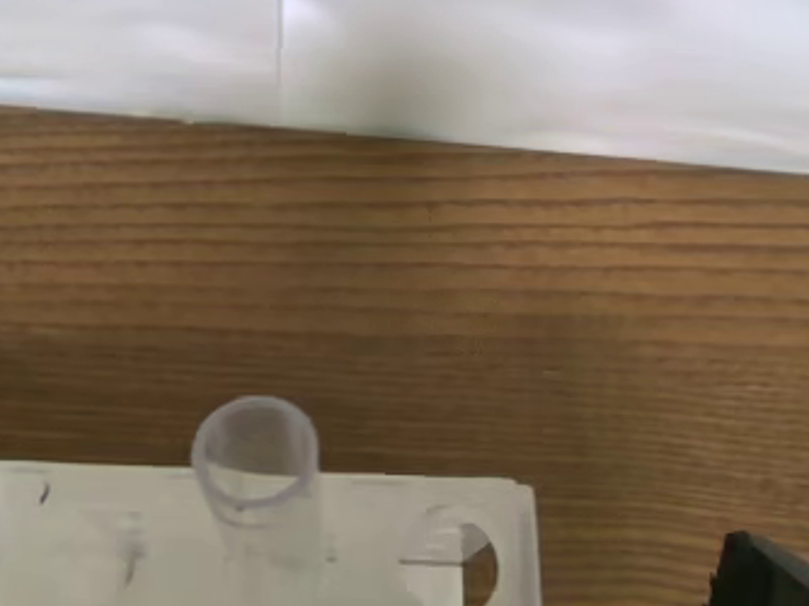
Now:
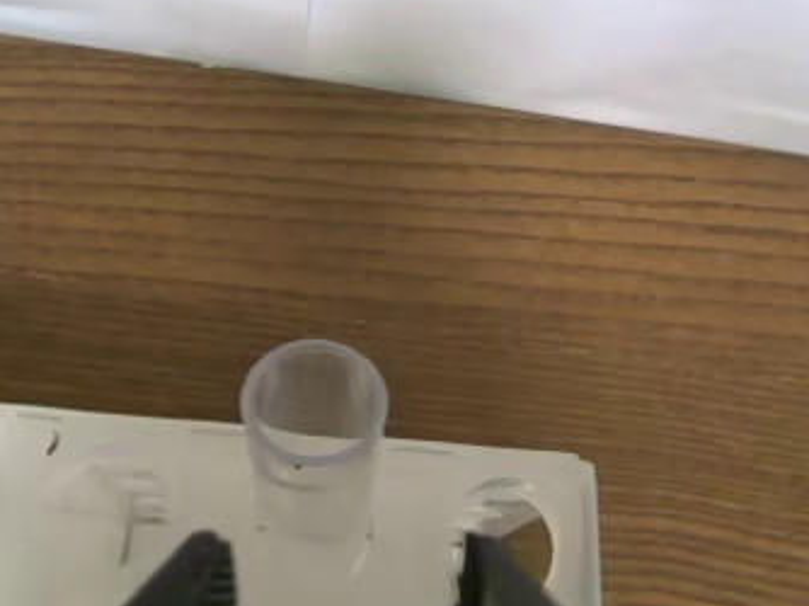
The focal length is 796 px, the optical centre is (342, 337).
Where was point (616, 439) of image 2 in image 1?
[592, 456]
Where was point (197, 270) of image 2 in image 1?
[187, 316]
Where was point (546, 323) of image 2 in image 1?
[519, 348]
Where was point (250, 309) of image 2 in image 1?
[239, 350]
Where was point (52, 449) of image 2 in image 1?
[43, 498]
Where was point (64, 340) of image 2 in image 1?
[66, 389]
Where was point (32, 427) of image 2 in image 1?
[25, 480]
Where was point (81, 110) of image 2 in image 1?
[74, 172]
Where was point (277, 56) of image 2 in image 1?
[254, 111]
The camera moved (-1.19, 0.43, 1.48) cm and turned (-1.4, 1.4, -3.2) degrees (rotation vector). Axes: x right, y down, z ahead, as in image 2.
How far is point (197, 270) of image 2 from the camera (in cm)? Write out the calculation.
Same point in image 1: (187, 316)
Lens distortion: small
Without the rotation = (187, 316) rotated by (1.4, -1.4, 3.2) degrees = (169, 287)
Parallax in x = 169 - 197 = -28 px
Pixels from centre = 169 - 342 = -173 px
Depth = (focal length * move right - pixels from centre * move ahead) / parallax = (796 * (-1.19) - (-173) * 1.48) / (-28) = (-947.24 - (-256.04)) / (-28) = -691.2 / (-28) = 24.7 cm
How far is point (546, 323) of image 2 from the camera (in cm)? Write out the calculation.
Same point in image 1: (519, 348)
Lens distortion: small
Without the rotation = (519, 348) rotated by (1.4, -1.4, 3.2) degrees = (498, 338)
Parallax in x = 498 - 546 = -48 px
Pixels from centre = 498 - 342 = 156 px
Depth = (focal length * move right - pixels from centre * move ahead) / parallax = (796 * (-1.19) - 156 * 1.48) / (-48) = (-947.24 - 230.88) / (-48) = -1178.12 / (-48) = 24.5 cm
